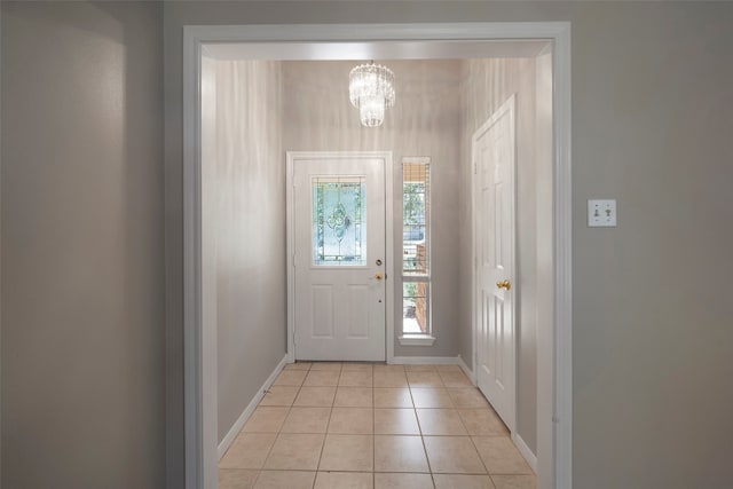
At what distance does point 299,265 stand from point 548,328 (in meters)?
2.66

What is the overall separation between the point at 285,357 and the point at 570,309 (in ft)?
9.50

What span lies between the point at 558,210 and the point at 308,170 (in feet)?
8.81

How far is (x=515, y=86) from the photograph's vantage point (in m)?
2.31

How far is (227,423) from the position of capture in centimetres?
234

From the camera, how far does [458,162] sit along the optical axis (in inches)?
148

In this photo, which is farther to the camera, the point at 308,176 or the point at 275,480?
the point at 308,176

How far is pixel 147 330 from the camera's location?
1.48 m

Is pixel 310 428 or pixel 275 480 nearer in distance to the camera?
pixel 275 480

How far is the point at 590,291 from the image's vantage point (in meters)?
1.56

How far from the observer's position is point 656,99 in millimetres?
1553

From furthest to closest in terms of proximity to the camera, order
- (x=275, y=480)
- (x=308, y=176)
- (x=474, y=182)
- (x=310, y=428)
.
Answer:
(x=308, y=176), (x=474, y=182), (x=310, y=428), (x=275, y=480)

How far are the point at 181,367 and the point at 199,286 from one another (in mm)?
336

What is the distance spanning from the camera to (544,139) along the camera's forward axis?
5.31 ft

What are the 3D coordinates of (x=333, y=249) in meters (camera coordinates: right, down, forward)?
(-0.32, 0.04, 3.86)

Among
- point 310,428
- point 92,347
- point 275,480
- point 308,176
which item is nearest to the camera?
point 92,347

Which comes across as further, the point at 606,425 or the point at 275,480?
the point at 275,480

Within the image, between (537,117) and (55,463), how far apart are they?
2.04 meters

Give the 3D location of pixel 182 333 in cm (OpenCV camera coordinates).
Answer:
(-75, 36, 160)

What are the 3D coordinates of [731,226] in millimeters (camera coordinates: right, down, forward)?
(1441, -72, 1552)

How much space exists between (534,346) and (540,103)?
1.20 meters

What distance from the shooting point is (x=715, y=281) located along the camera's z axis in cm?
156

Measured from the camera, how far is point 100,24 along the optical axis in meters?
1.23
